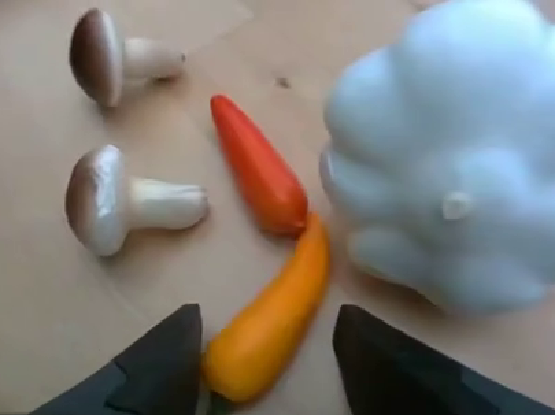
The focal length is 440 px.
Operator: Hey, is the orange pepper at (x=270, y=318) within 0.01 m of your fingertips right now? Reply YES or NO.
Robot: NO.
